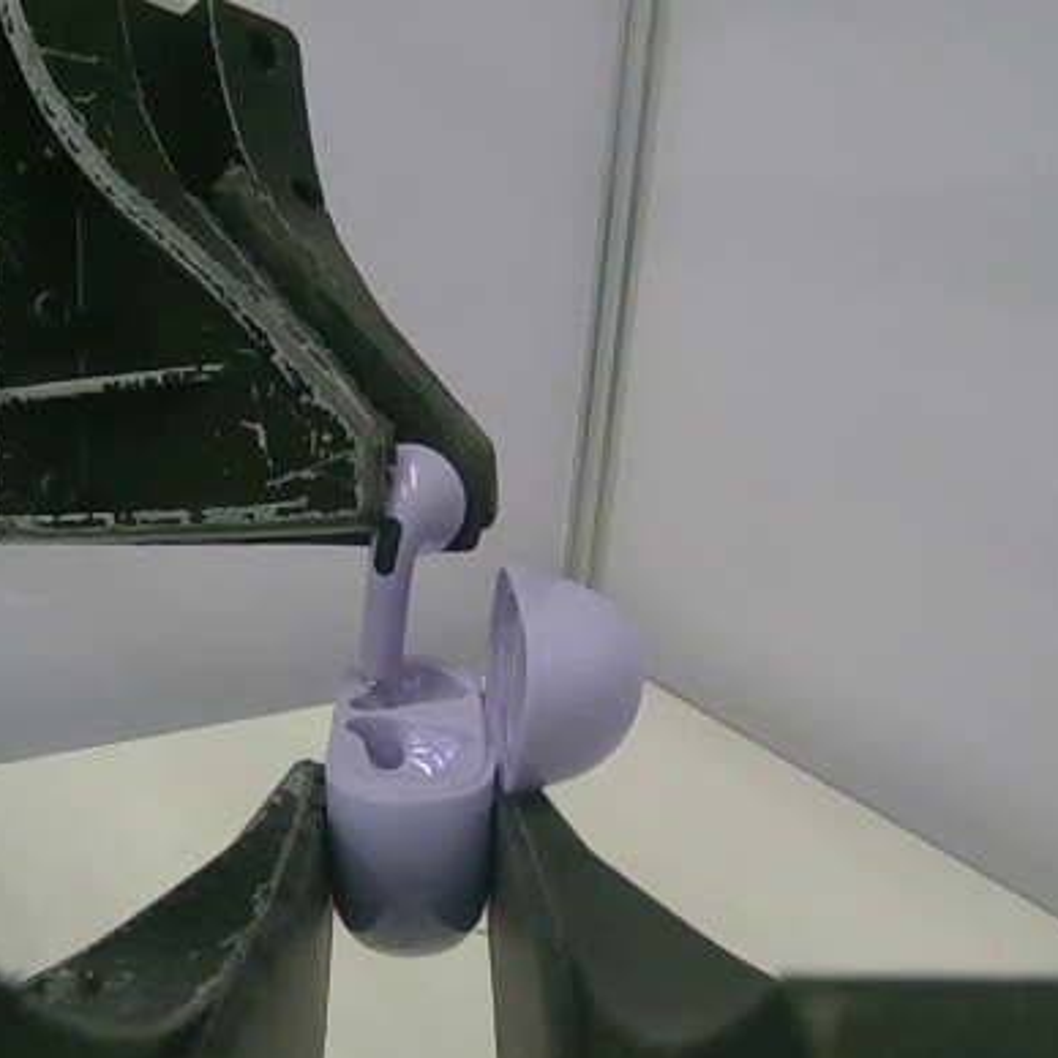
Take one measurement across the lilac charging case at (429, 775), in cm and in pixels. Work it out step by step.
Actual size ~ 4.7 cm
Endpoints: (335, 895), (579, 587)
Size in pixels = sqrt((579 - 335)**2 + (895 - 587)**2) = 393 px
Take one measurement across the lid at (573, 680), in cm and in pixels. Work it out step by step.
Actual size ~ 1.8 cm
Endpoints: (489, 680), (642, 680)
Size in pixels = 642 - 489 = 153 px
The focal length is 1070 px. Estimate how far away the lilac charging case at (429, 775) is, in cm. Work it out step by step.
Depth = focal length * actual size / size in pixels = 1070 * 4.7 / 393 = 12.8 cm
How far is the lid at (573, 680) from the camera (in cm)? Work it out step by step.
Depth = focal length * actual size / size in pixels = 1070 * 1.8 / 153 = 12.6 cm
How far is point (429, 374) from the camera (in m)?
0.162
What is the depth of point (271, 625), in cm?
90.1
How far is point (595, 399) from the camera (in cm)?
95.4
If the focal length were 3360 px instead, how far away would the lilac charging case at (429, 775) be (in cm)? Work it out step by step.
Depth = focal length * actual size / size in pixels = 3360 * 4.7 / 393 = 40.2 cm
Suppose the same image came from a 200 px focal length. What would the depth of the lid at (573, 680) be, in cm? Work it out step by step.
Depth = focal length * actual size / size in pixels = 200 * 1.8 / 153 = 2.4 cm
